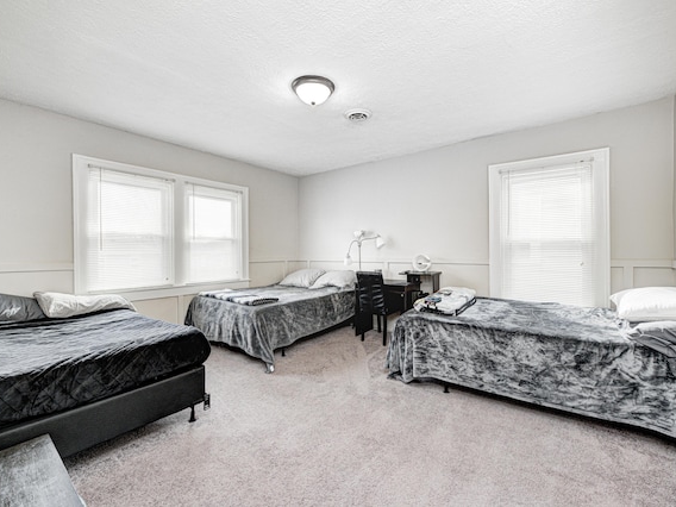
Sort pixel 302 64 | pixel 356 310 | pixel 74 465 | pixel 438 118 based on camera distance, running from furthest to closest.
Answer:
pixel 356 310, pixel 438 118, pixel 302 64, pixel 74 465

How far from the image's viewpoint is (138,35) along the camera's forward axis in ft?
6.63

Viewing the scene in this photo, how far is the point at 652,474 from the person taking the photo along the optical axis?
1.63m

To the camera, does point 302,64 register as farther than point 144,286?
No

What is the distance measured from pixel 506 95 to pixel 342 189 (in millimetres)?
2843

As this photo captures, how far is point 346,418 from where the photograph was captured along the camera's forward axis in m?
2.25

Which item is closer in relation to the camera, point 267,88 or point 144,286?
point 267,88

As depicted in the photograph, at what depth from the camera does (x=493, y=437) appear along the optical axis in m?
1.99

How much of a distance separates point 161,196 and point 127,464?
3004 mm

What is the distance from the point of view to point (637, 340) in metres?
1.92

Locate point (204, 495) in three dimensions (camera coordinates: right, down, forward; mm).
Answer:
(-645, 1172, 1560)

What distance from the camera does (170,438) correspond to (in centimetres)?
204

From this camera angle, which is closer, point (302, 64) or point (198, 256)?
point (302, 64)

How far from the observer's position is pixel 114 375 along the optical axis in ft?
6.20

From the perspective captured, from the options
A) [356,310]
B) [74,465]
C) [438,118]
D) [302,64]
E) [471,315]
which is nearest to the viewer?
[74,465]

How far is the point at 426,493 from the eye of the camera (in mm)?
1543

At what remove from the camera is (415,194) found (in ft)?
14.6

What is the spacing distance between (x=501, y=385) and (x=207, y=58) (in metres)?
3.18

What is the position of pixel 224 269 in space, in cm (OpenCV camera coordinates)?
(-162, 23, 460)

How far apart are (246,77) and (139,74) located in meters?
0.80

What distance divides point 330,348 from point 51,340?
8.21ft

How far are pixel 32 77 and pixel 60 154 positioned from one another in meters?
0.84

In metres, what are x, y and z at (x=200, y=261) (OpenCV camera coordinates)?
(-1.83, 0.10, 4.32)
